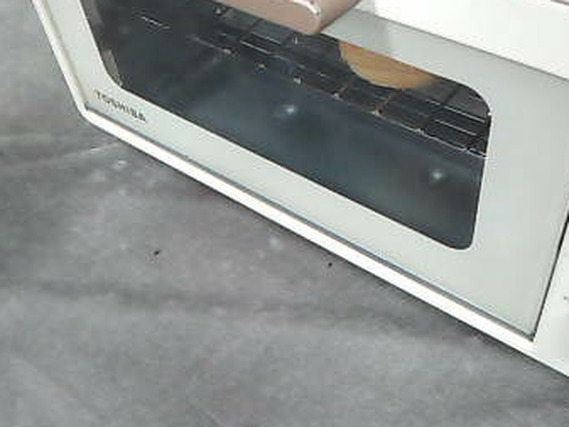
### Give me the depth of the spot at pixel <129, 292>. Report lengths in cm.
About 41.5 cm.

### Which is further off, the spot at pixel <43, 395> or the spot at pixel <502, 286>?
The spot at pixel <43, 395>.

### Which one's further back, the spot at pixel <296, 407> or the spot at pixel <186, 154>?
The spot at pixel <186, 154>.

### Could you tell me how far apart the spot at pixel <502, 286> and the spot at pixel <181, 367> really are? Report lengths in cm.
About 16.1 cm.

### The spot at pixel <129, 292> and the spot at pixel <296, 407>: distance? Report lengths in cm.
About 11.7 cm.

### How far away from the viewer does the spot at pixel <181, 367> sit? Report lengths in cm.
About 38.1 cm.

